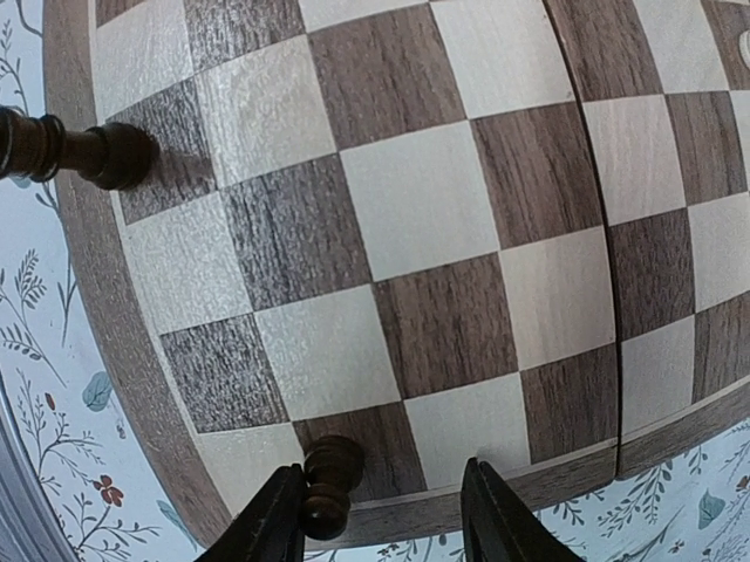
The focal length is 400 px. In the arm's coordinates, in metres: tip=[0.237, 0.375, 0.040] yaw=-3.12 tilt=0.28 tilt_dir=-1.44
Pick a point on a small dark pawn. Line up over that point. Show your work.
Small dark pawn: pixel (334, 461)
Where the gripper would land: (382, 468)
Offset right in the picture ≈ -0.012 m
Offset up in the picture ≈ 0.008 m
Picture right, in the arm's axes = (cos(yaw), sin(yaw)) = (cos(-3.12), sin(-3.12)) = (-1.000, -0.022)
Picture up, in the arm's axes = (-sin(yaw), cos(yaw)) = (0.022, -1.000)
Move = offset right × picture right + offset up × picture up = -0.012 × (-1.000, -0.022) + 0.008 × (0.022, -1.000) = (0.012, -0.008) m
New position = tip + move = (0.237, 0.375) + (0.012, -0.008) = (0.249, 0.367) m
Length of the move = √(0.012² + (-0.008)²) = 0.014 m
Lined up to begin with (within 0.02 m)? 0.014 < 0.02, so yes
